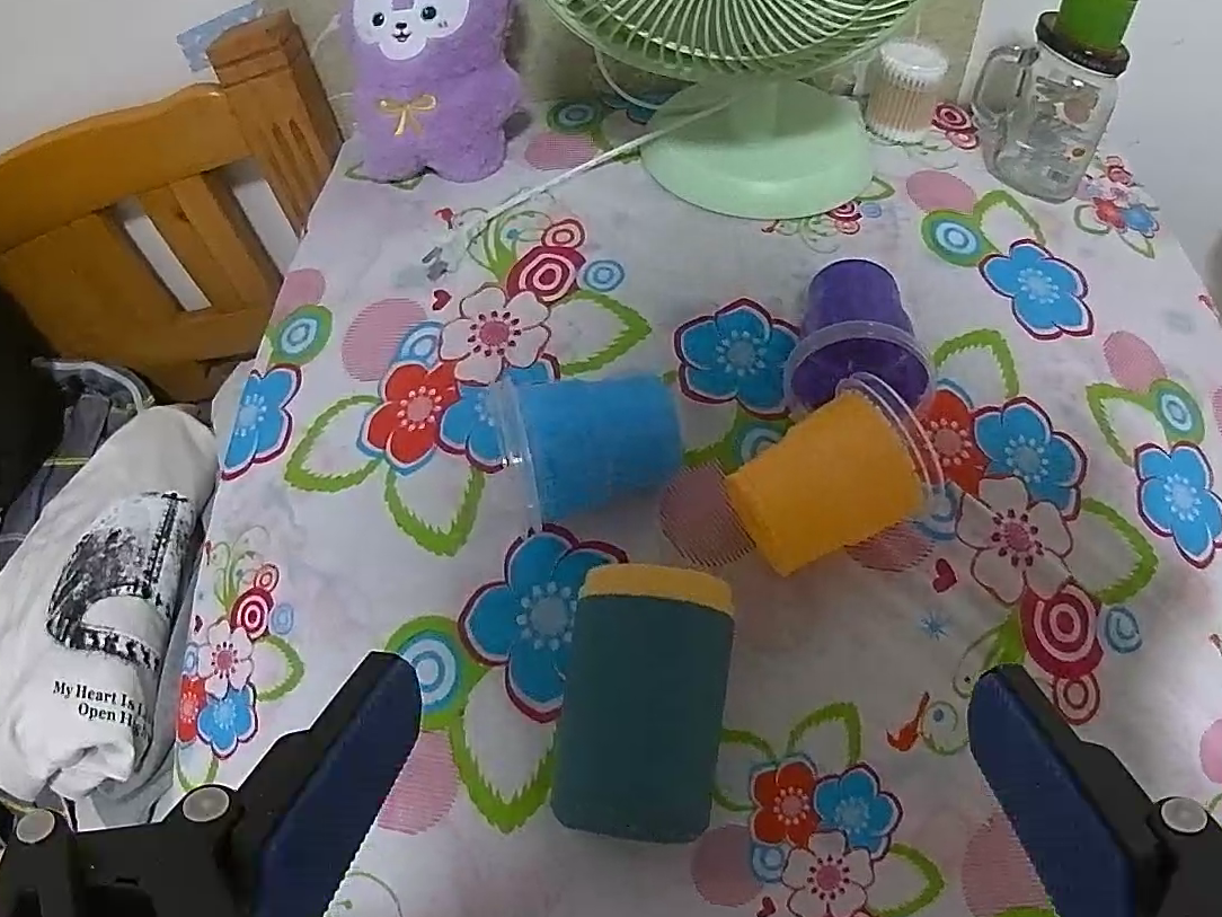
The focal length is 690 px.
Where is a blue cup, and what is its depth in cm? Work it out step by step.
Pixel: (599, 442)
Endpoints: (510, 458), (678, 403)
Size in the image = √((678 − 510)² + (458 − 403)²) = 177 px
Physical size ≈ 8.3 cm
Distance = focal length × physical size / size in the image = 690 × 8.3 / 177 = 32.4 cm
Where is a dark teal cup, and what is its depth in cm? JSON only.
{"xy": [644, 699], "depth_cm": 25.7}
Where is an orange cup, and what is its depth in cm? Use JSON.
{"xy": [825, 485], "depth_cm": 29.7}
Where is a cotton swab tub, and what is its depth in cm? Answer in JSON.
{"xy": [904, 90], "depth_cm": 46.3}
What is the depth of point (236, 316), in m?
0.670
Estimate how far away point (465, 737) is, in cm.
29.6
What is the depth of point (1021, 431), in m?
0.374
